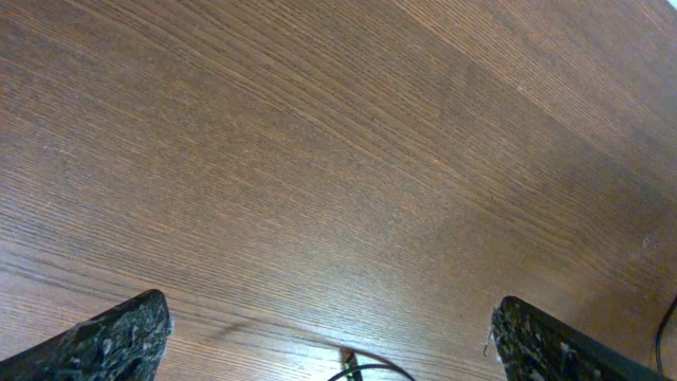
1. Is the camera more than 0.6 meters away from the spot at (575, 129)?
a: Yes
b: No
b
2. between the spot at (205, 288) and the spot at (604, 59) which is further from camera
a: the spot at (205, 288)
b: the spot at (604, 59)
b
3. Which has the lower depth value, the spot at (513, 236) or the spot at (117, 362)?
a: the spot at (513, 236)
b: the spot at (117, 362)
b
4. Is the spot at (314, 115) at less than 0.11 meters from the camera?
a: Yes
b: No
b
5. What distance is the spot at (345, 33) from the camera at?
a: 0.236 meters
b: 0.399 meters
a
